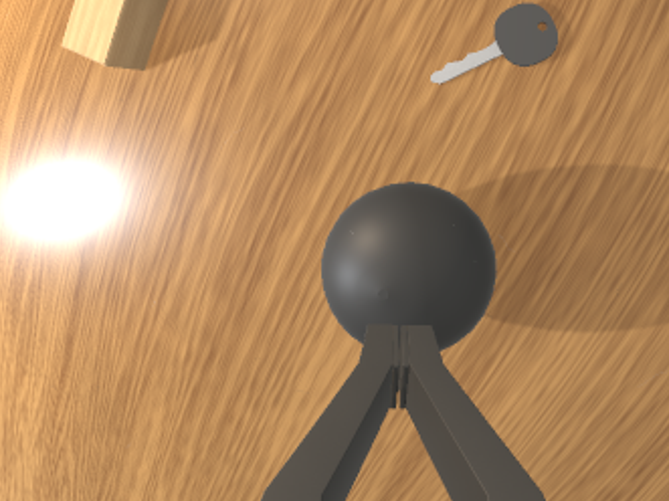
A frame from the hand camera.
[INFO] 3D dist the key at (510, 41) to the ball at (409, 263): 10.5 centimetres
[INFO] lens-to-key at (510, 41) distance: 19.3 centimetres
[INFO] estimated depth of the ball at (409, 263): 16.5 centimetres
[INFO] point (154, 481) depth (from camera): 33.6 centimetres
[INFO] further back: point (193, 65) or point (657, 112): point (193, 65)
